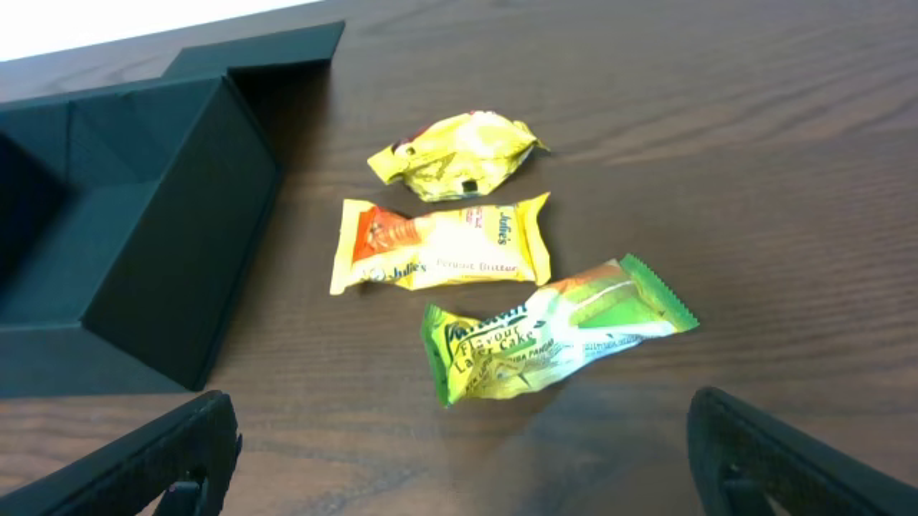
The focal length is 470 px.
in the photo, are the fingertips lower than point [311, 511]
No.
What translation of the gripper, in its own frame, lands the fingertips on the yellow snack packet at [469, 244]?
It's 0.7 cm to the right, 2.8 cm down and 16.1 cm forward.
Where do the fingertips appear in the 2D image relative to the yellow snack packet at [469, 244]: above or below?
The fingertips appear below the yellow snack packet at [469, 244] in the 2D image.
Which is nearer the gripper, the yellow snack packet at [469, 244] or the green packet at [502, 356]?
The green packet is the closer one.
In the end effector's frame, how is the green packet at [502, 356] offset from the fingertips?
In the gripper frame, the offset from the fingertips to the green packet at [502, 356] is 2.0 cm to the right, 5.3 cm down and 9.5 cm forward.
